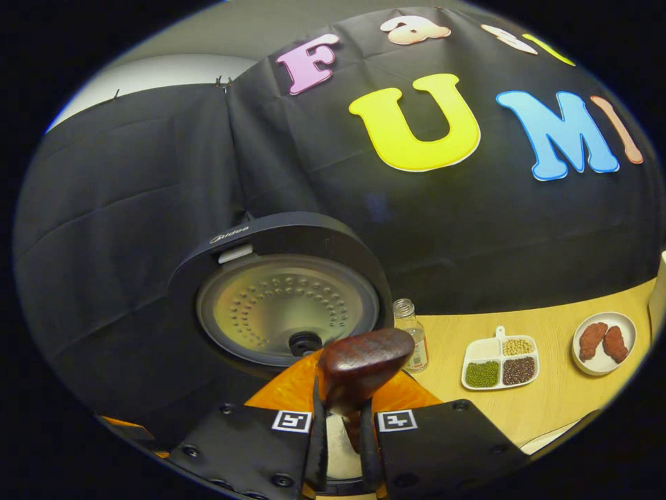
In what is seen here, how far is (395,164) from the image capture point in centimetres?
54.8

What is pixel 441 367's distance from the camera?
379mm

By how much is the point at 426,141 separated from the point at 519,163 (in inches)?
10.52

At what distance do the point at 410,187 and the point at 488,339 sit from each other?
1.589 feet

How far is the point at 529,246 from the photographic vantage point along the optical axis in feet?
1.375

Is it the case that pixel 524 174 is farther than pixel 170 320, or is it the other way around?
pixel 170 320

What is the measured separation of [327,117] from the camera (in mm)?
604

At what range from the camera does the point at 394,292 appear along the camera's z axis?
0.688m

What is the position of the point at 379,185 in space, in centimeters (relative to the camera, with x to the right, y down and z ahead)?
(13.1, -20.7, 60.1)

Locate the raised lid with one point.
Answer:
(285, 292)

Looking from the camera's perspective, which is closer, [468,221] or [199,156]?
[468,221]

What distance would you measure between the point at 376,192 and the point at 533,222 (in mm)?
462

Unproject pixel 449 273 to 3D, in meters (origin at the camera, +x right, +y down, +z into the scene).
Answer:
(0.334, 0.077, 0.577)

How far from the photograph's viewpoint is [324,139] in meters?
0.631

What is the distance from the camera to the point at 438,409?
0.057 metres

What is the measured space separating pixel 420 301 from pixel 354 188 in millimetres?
445

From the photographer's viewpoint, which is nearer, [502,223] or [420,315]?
[502,223]

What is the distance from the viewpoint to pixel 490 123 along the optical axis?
377mm
